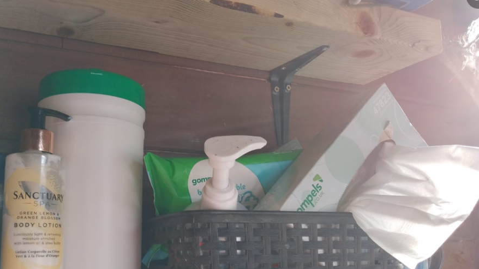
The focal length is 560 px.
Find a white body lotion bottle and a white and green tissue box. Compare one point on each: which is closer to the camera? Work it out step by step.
White body lotion bottle: at (31, 238), depth ≈ 46.6 cm
White and green tissue box: at (339, 156), depth ≈ 54.9 cm
Depths: 46.6 < 54.9
Answer: white body lotion bottle
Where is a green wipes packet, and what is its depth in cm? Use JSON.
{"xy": [198, 171], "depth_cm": 57.8}
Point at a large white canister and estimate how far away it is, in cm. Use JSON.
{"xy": [99, 191], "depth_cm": 52.6}
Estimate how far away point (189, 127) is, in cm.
70.9
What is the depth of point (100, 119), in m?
0.53
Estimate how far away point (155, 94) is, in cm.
69.4
